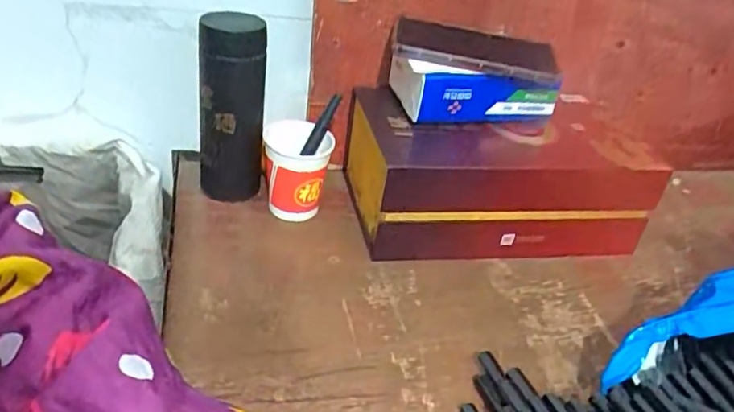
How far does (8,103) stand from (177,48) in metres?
0.180

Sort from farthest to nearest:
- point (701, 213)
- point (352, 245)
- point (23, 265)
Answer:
point (701, 213)
point (352, 245)
point (23, 265)

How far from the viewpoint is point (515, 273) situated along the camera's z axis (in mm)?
603

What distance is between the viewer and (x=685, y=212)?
751 mm

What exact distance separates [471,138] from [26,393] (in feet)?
1.497

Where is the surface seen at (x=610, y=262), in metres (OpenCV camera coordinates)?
(0.259, 0.060, 0.632)

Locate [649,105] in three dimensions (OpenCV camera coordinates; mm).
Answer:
(370, -132, 777)

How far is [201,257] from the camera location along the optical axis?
0.557m

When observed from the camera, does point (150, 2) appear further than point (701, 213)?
No

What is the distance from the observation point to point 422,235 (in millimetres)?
583

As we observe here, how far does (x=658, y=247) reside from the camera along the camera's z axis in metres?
0.670

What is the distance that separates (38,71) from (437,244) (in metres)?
0.439

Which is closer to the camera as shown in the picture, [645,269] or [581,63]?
[645,269]

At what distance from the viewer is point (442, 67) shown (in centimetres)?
55.8

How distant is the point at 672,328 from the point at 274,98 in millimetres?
509

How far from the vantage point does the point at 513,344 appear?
0.519 metres

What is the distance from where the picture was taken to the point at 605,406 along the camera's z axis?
41.9cm

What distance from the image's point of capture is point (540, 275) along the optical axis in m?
0.605

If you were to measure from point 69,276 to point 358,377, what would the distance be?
24.7cm

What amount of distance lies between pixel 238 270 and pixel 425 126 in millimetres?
226

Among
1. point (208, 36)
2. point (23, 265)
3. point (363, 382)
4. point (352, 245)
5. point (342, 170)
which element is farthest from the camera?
point (342, 170)

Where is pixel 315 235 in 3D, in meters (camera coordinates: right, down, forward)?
(-0.053, 0.030, 0.616)
